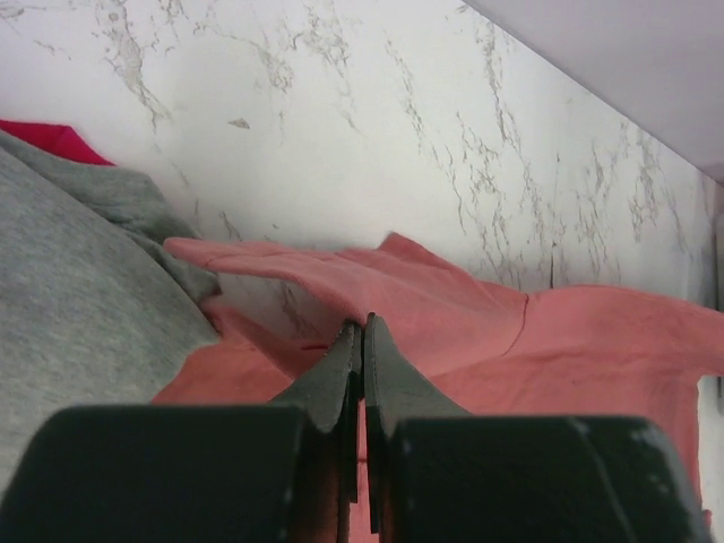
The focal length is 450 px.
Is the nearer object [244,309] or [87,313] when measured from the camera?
[87,313]

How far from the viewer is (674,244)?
1.770 ft

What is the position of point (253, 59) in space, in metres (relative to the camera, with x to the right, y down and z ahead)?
(-0.068, -0.128, 0.263)

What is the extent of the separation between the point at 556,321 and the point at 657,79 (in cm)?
26.8

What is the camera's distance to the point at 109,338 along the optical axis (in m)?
0.176

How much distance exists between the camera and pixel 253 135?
260 mm

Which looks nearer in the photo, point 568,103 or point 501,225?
point 501,225

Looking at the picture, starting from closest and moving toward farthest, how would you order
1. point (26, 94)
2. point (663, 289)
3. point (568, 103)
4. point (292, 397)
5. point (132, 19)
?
point (292, 397), point (26, 94), point (132, 19), point (568, 103), point (663, 289)

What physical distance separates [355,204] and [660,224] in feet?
1.386

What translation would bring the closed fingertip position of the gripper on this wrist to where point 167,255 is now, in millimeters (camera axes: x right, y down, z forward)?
(-89, -27, 49)

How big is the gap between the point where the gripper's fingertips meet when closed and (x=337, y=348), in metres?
0.036

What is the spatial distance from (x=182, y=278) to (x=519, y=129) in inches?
12.49

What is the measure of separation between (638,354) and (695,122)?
10.70 inches

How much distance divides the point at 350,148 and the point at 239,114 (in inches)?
2.94

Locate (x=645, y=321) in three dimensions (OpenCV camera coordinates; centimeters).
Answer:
(26.5, 4.7, 42.1)

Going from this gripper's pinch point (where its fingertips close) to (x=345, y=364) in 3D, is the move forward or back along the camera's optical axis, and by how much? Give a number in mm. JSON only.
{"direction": "back", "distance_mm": 48}

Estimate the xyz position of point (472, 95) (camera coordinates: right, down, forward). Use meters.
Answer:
(0.085, -0.146, 0.362)

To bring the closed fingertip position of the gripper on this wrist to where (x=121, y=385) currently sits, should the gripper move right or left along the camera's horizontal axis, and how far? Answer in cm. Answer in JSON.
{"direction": "left", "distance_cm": 9.9}

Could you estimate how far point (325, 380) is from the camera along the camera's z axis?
0.302ft

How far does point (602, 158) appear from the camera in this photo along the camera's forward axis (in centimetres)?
46.3

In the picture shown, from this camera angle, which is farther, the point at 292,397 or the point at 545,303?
the point at 545,303

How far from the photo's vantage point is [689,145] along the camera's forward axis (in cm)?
53.7

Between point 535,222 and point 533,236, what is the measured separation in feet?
0.045

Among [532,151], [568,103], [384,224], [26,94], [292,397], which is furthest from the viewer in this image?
[568,103]

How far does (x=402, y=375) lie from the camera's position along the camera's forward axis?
9.5cm

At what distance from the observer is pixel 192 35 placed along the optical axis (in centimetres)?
24.4

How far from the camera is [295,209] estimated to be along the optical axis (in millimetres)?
271
